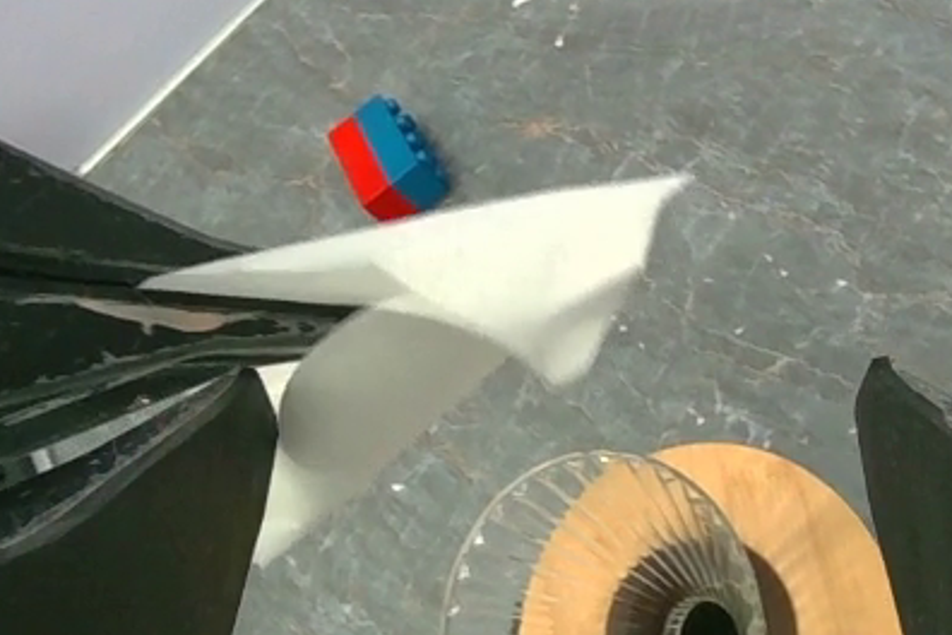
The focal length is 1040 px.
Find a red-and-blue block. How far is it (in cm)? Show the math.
Position in the image: (385, 152)
Opposite edges: (352, 186), (424, 138)
Span in the image = sqrt((424 - 352)^2 + (186 - 138)^2) = 87 px
Physical span: about 4.6 cm
Depth = focal length * physical span / span in the image = 1040 * 4.6 / 87 = 55.0 cm
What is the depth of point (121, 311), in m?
0.149
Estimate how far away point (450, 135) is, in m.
0.583
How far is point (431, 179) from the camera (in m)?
0.553
